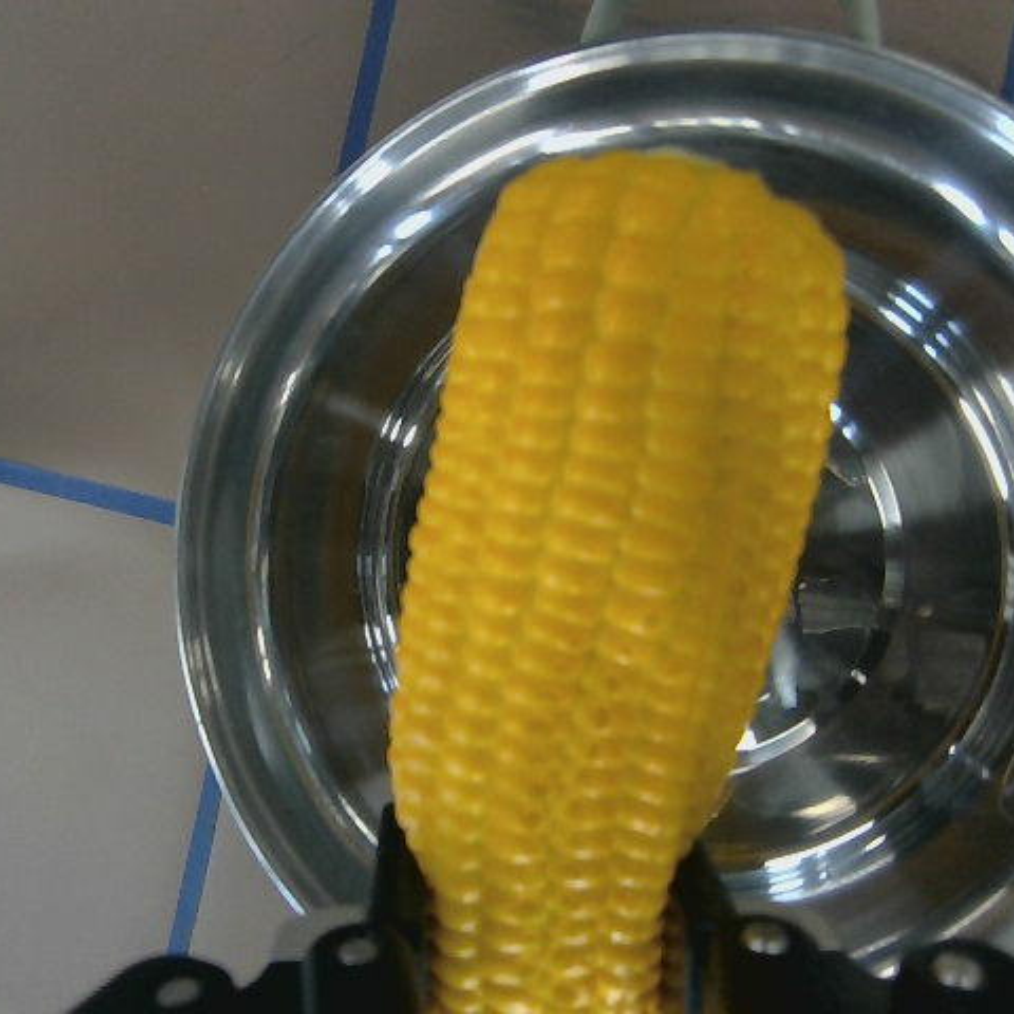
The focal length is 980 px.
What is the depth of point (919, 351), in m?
0.28
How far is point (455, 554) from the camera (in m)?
0.13
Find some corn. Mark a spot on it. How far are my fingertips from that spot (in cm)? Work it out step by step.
Where the fingertips would meet: pixel (529, 861), depth ≈ 16.0 cm
Corn: pixel (651, 339), depth ≈ 11.8 cm
Forward = object depth − fingertip depth = 11.8 − 16.0 = -4.2 cm
Right of the fingertips ≈ 1.2 cm
Down from the fingertips ≈ -7.9 cm
Total distance = √(forward² + right² + down²) = √((-4.2)² + 1.2² + (-7.9)²) = 9.0 cm
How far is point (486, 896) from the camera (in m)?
0.12
